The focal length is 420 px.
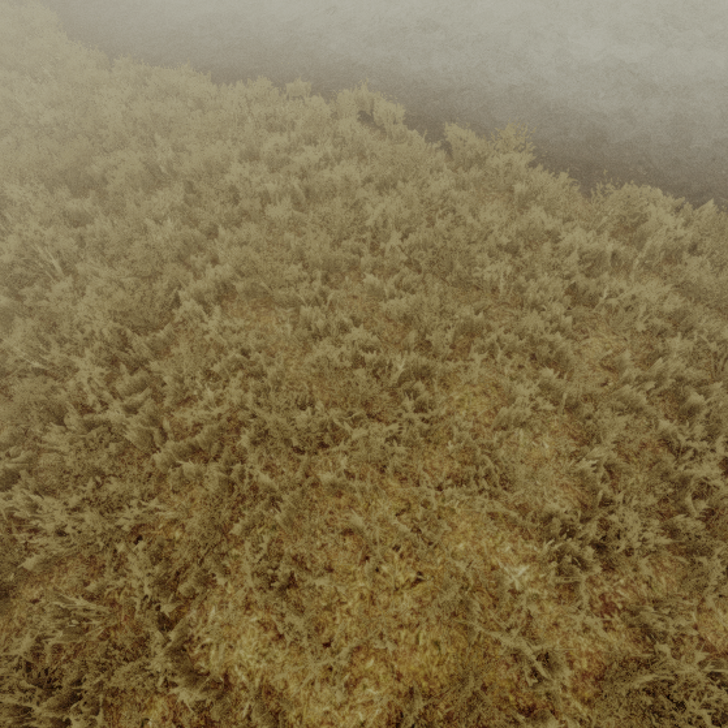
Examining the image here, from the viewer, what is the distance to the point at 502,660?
10.7 feet

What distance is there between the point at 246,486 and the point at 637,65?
386 inches

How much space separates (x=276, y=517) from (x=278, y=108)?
637cm

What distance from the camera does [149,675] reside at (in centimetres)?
312

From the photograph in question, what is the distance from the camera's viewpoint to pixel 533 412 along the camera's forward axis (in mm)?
4227

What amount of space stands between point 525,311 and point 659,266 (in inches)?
82.3

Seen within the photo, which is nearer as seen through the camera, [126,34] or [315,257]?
[315,257]

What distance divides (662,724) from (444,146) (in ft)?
22.7

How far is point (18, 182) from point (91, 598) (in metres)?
5.51

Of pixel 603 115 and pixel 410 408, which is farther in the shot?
pixel 603 115

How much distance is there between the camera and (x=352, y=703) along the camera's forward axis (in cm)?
319

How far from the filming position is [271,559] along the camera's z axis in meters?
3.68

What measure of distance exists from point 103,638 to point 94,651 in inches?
3.8

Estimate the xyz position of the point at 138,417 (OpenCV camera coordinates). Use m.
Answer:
(-2.18, 0.50, 4.02)

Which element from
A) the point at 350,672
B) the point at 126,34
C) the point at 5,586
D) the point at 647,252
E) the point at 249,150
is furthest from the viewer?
the point at 126,34

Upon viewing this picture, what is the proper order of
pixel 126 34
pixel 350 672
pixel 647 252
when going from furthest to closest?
1. pixel 126 34
2. pixel 647 252
3. pixel 350 672

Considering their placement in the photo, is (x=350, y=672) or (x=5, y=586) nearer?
(x=350, y=672)

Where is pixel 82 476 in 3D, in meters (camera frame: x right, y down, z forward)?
(-2.76, 1.09, 4.11)

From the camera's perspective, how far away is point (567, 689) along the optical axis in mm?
3176

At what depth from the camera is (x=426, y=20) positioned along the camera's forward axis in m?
8.97

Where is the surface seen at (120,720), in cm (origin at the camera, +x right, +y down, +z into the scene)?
(-176, 257, 312)

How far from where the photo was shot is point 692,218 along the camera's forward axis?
5.18 m

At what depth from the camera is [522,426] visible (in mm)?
4110
